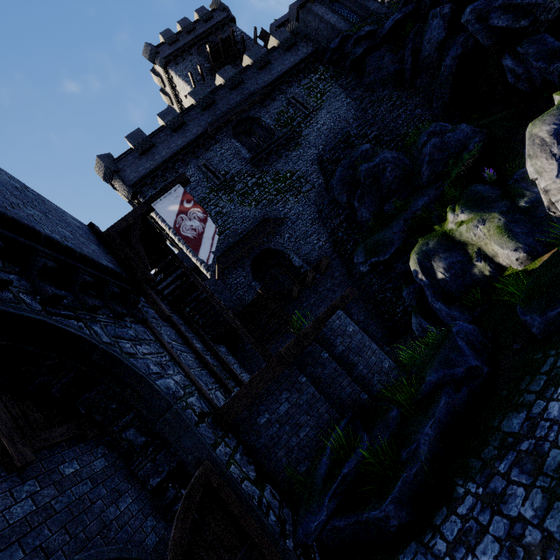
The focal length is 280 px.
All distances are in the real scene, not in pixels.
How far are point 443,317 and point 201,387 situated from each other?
8.93 meters

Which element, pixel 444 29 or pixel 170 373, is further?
pixel 444 29

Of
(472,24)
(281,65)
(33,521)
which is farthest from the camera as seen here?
(281,65)

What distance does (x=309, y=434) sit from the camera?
23.7 ft

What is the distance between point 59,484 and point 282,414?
15.7 ft

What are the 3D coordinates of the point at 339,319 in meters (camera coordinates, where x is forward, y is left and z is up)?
(8.98, -1.92, -1.28)

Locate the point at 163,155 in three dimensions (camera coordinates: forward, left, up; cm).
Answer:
(2120, 885, 944)

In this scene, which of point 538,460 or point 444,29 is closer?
point 538,460

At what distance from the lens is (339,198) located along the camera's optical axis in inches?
727

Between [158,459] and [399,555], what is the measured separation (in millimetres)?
4401

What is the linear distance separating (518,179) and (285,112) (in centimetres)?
1723

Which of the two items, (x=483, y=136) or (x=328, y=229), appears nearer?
(x=483, y=136)

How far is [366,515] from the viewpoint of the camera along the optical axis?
5184 millimetres

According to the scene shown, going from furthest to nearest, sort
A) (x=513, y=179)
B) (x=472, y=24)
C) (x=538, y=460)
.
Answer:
(x=472, y=24), (x=513, y=179), (x=538, y=460)

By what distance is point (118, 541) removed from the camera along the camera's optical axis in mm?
3734

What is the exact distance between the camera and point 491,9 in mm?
15695

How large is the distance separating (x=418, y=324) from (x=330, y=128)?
17220 mm

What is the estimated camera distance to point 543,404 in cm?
446

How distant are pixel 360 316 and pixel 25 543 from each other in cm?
1704

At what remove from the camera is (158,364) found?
660 cm

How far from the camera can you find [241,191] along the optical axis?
20.7 m

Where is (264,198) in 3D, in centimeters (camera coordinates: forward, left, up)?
(2056, 112, 601)

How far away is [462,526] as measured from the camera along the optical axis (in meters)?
4.22
